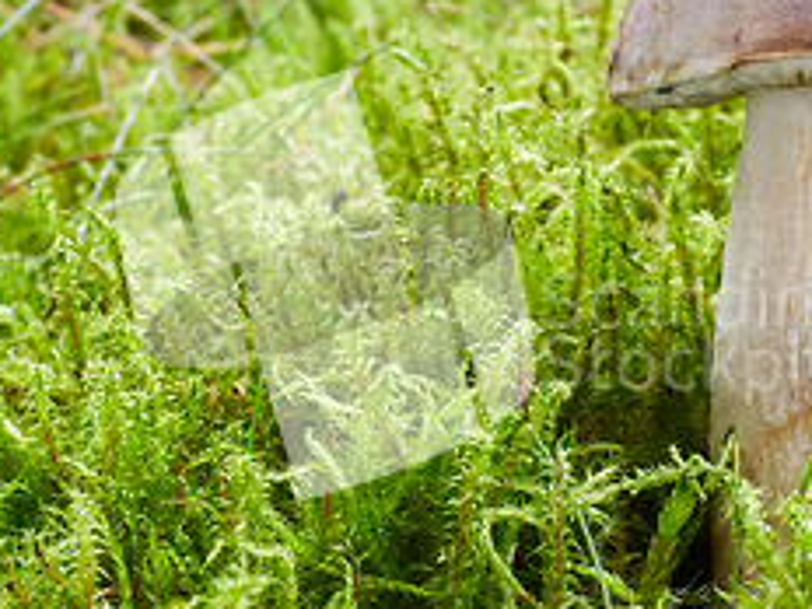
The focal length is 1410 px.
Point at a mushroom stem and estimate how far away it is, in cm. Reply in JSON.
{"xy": [799, 316], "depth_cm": 26.9}
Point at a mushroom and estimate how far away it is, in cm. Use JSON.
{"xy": [799, 169], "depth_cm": 26.5}
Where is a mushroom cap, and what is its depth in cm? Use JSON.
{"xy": [799, 15], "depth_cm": 22.9}
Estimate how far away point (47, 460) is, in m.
0.271
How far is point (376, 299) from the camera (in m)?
0.308
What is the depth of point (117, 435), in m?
0.263
